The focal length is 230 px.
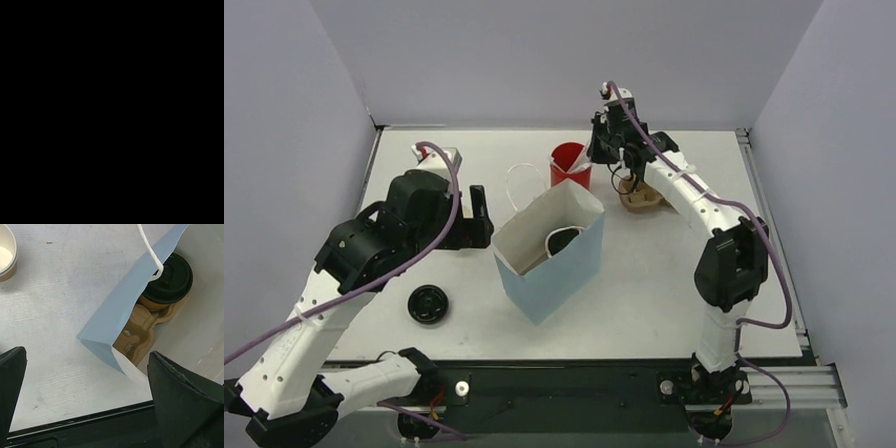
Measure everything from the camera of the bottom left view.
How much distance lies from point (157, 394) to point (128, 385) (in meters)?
0.361

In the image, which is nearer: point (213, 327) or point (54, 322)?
point (213, 327)

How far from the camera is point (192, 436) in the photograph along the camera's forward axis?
0.276 feet

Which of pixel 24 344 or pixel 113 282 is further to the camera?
pixel 113 282

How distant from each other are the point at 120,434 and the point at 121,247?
1.258 feet

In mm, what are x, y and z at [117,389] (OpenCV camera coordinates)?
(11, 109, 477)

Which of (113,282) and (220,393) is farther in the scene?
(113,282)

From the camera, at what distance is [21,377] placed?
0.140 m

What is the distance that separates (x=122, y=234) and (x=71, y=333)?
0.749ft

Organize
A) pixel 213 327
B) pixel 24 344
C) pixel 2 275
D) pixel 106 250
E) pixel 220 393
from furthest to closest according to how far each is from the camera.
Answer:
pixel 106 250 → pixel 24 344 → pixel 2 275 → pixel 213 327 → pixel 220 393

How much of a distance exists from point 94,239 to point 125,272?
0.299ft

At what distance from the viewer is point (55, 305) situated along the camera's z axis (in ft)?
1.439

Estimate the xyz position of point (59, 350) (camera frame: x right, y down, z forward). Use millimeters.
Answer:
(-102, 28, 443)

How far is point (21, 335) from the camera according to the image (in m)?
0.422

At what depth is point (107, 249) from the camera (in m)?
0.464

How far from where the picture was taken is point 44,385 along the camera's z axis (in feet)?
1.432

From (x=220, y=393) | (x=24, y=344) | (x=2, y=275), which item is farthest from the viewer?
(x=24, y=344)

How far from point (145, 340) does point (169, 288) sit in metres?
0.117

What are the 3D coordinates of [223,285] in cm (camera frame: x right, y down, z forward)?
(16.3, -7.5, 34.7)

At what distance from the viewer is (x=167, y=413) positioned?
11.2 centimetres

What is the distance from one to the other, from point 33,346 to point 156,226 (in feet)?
1.177

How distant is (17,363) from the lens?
5.11 inches

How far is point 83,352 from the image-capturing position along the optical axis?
0.455m
